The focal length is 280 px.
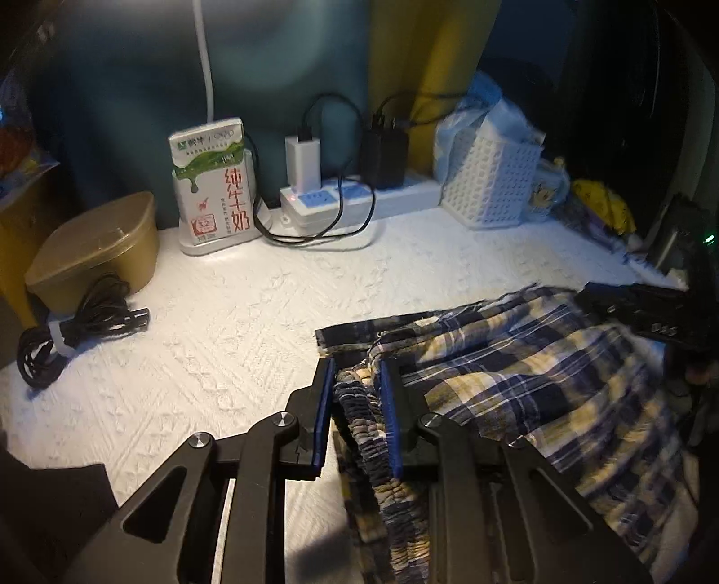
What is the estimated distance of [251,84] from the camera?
0.188 m

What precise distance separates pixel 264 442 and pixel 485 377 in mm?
112

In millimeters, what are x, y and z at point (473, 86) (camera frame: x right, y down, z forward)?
(160, -292, 275)

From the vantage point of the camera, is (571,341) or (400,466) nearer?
(400,466)

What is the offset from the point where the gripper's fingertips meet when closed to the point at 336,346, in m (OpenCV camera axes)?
(-0.012, -0.006, 0.031)

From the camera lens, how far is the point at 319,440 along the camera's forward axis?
0.073 metres

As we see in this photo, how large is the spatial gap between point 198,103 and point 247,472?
11.74 inches

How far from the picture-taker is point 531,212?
32.4 cm

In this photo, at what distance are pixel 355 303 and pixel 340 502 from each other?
0.456ft

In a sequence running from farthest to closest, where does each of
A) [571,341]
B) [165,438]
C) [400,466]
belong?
[571,341], [165,438], [400,466]

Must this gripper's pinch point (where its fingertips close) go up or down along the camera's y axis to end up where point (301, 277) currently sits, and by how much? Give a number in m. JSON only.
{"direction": "up", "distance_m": 0.051}

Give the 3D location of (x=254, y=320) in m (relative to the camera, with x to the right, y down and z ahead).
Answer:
(-0.075, 0.016, 0.190)

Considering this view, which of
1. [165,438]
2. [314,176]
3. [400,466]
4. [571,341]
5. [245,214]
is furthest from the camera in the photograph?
[314,176]

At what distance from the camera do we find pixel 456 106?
0.875 feet

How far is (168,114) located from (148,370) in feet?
0.781

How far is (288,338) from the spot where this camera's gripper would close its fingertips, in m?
0.069

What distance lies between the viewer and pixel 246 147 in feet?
0.815

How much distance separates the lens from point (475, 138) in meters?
0.242

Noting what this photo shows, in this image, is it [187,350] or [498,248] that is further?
[498,248]

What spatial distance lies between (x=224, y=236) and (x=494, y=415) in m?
0.260

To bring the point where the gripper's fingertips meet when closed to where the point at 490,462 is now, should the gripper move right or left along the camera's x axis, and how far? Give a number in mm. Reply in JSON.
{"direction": "right", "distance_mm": 38}

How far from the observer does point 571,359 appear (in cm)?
14.2

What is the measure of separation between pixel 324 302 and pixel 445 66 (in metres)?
0.288

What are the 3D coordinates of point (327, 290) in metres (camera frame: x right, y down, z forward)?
(-0.024, -0.006, 0.217)

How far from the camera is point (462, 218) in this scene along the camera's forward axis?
30.9 cm

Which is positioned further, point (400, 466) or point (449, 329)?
point (449, 329)

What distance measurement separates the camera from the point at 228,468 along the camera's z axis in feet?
0.207
